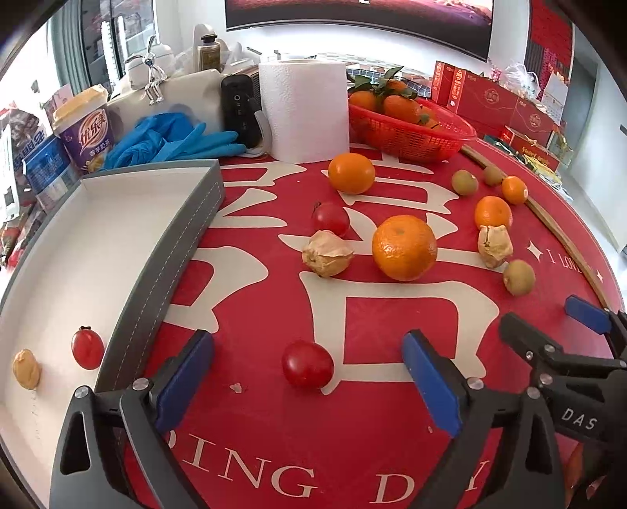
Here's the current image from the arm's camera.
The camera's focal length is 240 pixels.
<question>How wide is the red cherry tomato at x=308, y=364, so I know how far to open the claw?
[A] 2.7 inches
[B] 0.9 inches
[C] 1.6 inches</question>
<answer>[B]</answer>
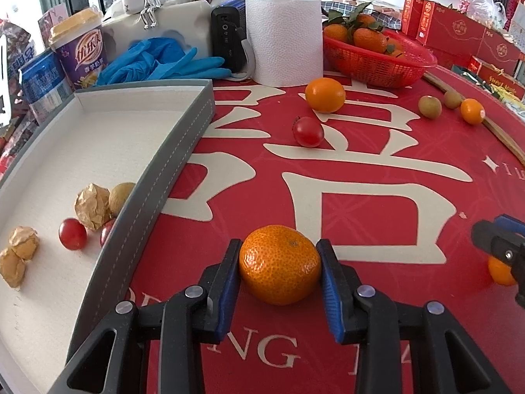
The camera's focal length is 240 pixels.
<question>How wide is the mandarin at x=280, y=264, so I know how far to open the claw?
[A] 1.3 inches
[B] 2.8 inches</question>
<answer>[A]</answer>
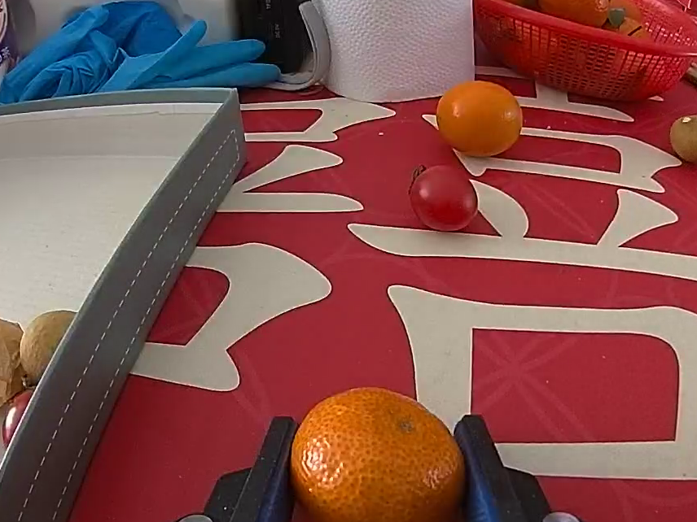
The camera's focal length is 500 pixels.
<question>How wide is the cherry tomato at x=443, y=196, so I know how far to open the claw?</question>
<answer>0.9 inches</answer>
